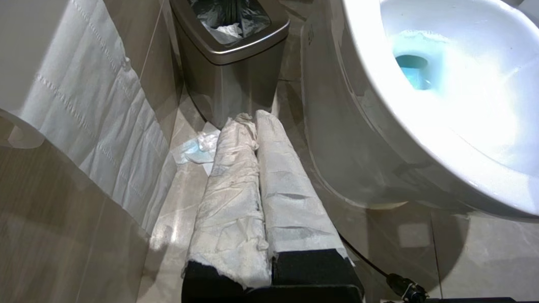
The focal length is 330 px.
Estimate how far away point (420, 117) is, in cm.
36.7
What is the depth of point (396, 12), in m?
0.563
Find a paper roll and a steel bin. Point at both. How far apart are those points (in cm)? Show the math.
Paper roll: at (11, 56), depth: about 17.0 cm
Steel bin: at (227, 47), depth: about 59.7 cm
Gap across the image: about 17.7 cm
Depth gap = 59.7 - 17.0 = 42.7 cm
Total distance = sqrt(gap across the image^2 + depth gap^2) = sqrt(17.7^2 + 42.7^2) = 46.2 cm
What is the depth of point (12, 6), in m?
0.182
